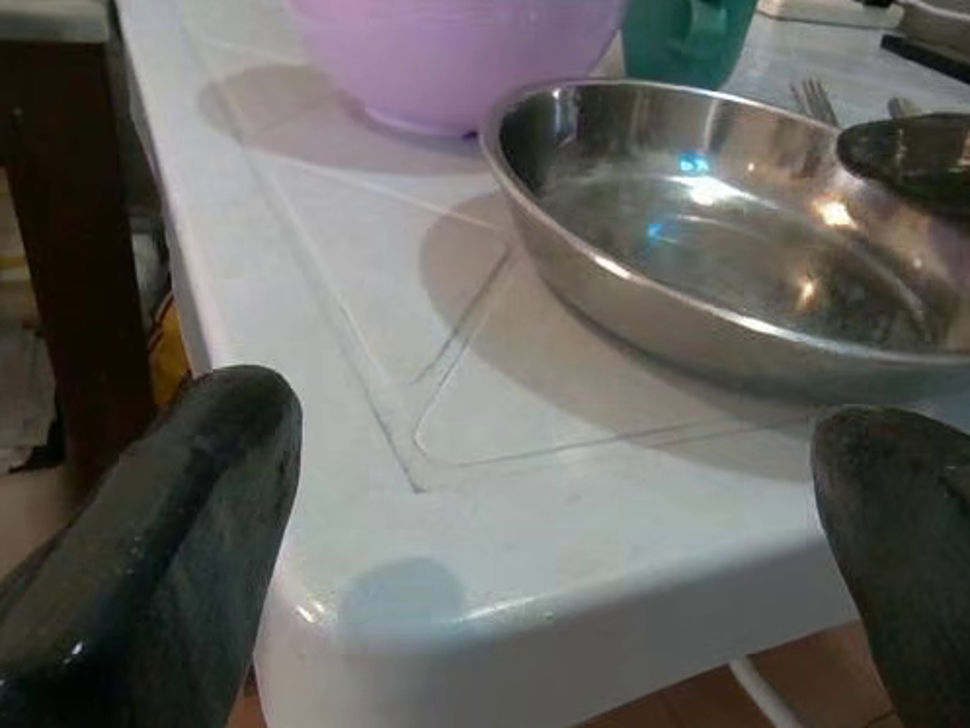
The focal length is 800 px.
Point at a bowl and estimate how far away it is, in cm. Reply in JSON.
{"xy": [426, 20], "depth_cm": 26.2}
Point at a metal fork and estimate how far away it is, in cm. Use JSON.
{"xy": [812, 98], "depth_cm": 35.5}
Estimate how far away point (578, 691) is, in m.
0.14
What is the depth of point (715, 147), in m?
0.29
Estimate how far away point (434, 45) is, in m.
0.27
